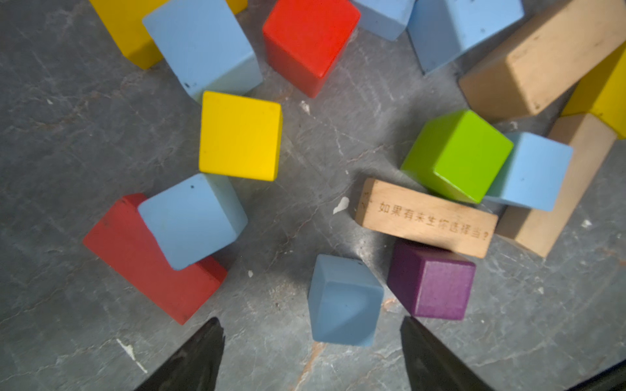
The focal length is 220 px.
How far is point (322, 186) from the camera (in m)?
0.124
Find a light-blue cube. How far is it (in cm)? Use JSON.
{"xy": [346, 289], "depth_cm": 10.1}
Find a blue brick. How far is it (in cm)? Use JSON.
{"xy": [448, 26], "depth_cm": 9.4}
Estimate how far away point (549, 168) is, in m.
0.103
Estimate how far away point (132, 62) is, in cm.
9.8
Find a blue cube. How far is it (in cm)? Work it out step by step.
Location: (194, 29)
Edges: (171, 69), (240, 26)
Apparent span = √((240 - 171)² + (69 - 26)²) = 81 px
True span ≈ 3.0 cm
Distance = focal length · true span / apparent span = 220 · 3.0 / 81 = 8.1 cm
